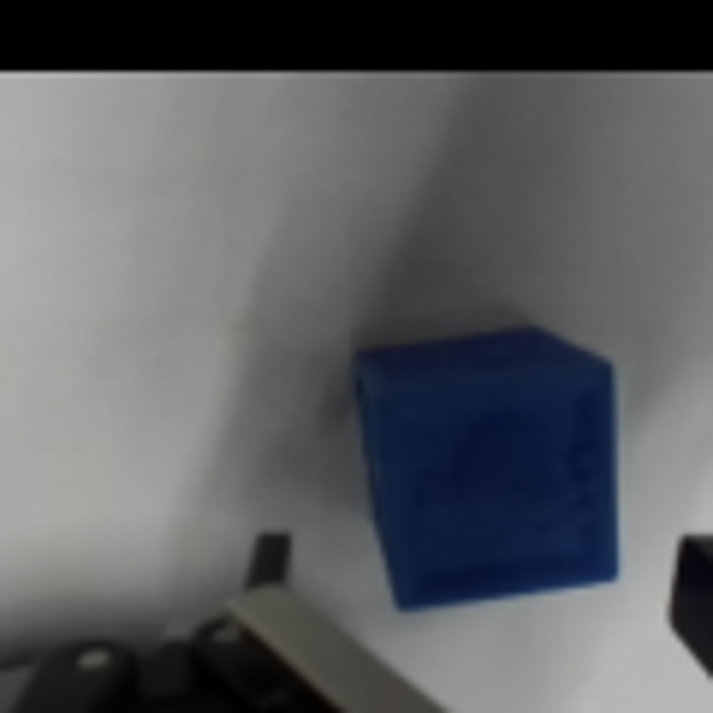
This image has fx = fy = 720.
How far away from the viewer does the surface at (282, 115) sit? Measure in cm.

about 19.0cm

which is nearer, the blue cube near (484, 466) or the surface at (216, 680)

the surface at (216, 680)

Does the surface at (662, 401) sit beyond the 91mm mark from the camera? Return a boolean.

true

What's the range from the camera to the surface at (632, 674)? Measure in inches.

about 8.8in

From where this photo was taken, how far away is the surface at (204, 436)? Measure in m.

about 0.200m

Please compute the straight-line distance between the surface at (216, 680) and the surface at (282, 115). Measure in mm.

about 140mm

